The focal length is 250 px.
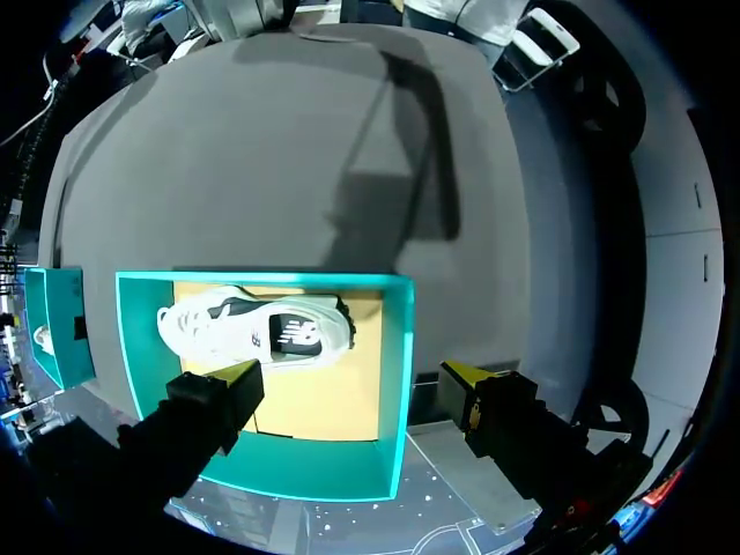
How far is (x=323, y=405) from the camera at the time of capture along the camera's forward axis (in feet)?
1.15

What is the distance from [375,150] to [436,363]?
359 millimetres

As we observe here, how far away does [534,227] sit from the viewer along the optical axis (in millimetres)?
1101

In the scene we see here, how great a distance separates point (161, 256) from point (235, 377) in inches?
16.48

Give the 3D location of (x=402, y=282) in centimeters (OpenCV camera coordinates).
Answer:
(3.7, 0.5, 22.1)

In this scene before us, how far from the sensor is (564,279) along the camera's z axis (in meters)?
1.11

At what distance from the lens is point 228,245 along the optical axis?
346mm

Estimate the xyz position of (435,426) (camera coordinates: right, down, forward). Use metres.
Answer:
(0.129, 0.263, 0.359)

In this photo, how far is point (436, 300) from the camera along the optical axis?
0.37m

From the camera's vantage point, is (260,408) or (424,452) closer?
(424,452)

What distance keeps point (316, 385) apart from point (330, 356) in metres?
0.13

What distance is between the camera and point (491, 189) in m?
0.38

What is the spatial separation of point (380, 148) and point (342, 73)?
19.8 centimetres

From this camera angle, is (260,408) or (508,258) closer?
(260,408)

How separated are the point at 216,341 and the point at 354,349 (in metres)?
0.20

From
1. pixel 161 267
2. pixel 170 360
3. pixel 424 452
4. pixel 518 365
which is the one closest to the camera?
pixel 424 452

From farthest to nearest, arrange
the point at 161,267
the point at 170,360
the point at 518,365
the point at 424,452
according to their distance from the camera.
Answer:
the point at 518,365, the point at 161,267, the point at 170,360, the point at 424,452

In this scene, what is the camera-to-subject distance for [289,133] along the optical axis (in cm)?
35.0

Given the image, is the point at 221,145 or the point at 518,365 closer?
the point at 221,145

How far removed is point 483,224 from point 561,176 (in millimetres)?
1493

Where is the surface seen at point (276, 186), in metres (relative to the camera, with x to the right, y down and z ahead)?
(-0.133, -0.141, 0.350)

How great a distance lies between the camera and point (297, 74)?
34.8 centimetres

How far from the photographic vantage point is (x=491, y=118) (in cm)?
37.6
